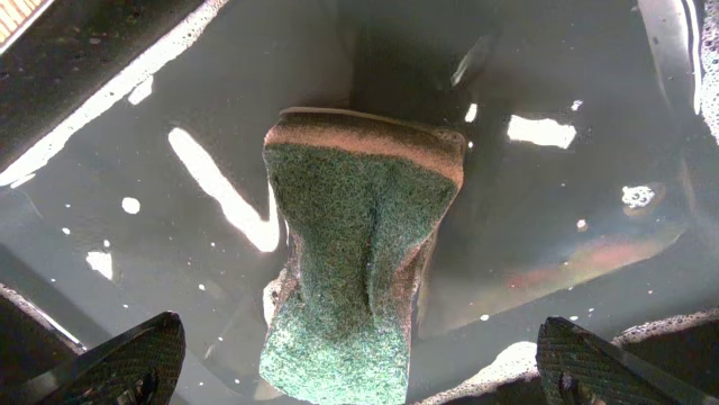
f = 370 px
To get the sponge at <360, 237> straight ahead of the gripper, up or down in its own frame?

up

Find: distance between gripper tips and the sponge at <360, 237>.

2.5 centimeters

